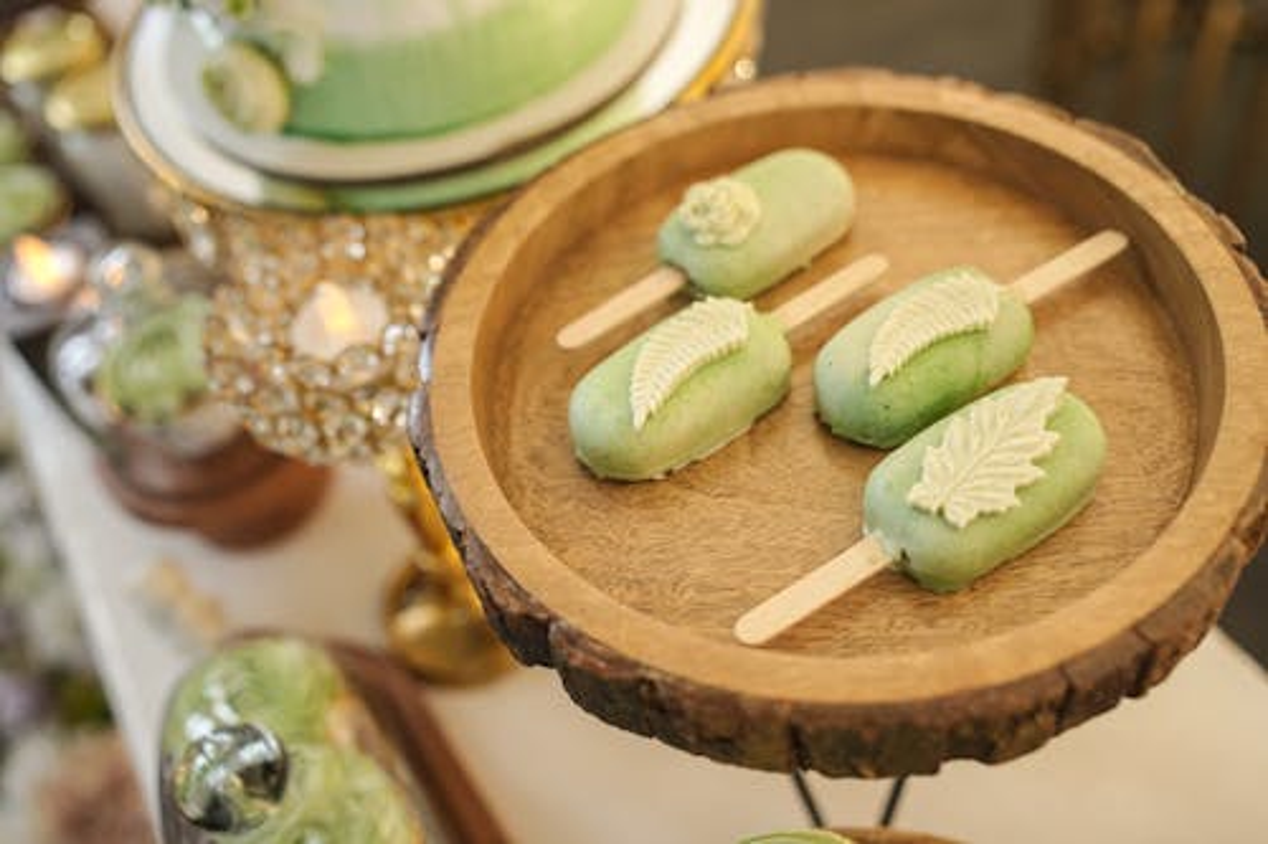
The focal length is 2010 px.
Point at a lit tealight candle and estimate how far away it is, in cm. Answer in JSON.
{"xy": [338, 320], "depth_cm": 74.1}
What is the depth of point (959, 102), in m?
0.641
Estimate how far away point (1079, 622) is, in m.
0.516
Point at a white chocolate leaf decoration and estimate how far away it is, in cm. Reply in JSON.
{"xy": [990, 454], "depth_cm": 55.9}
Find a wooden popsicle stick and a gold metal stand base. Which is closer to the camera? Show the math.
Wooden popsicle stick: at (812, 591), depth ~ 55.5 cm
Gold metal stand base: at (439, 627), depth ~ 87.8 cm
Depths: 55.5 < 87.8
Answer: wooden popsicle stick
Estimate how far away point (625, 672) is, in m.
0.522
